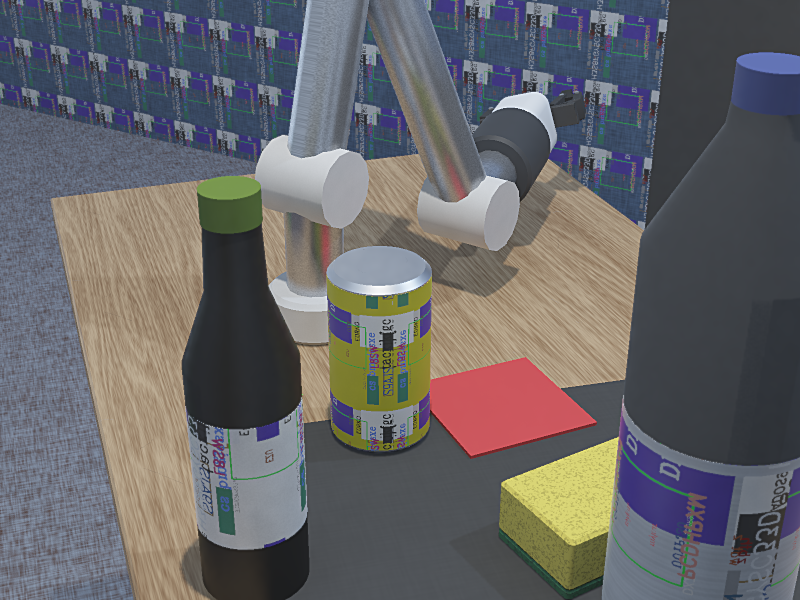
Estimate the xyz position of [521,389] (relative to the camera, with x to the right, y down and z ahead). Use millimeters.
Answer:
(86, 63, 812)

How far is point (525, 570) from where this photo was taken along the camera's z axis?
0.65 metres

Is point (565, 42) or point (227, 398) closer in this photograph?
point (227, 398)

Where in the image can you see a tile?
(503,407)

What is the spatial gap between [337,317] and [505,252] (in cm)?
34.9

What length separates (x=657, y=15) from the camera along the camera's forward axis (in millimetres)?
2979

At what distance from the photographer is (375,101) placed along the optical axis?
3.55 meters

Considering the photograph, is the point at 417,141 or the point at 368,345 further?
the point at 417,141

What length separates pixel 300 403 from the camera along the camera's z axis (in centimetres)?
58.8

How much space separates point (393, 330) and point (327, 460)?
4.03 inches

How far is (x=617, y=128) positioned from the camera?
10.378 ft

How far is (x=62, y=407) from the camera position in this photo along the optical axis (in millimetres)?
2534

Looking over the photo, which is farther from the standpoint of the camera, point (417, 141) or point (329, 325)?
point (417, 141)

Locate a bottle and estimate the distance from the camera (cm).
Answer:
(244,409), 56.0 cm

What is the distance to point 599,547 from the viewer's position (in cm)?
61.8

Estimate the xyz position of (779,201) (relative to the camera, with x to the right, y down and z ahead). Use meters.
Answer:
(0.144, -0.037, 0.435)

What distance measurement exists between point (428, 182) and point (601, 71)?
7.621 ft

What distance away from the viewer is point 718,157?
44.8cm

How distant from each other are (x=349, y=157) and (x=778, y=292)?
0.45m
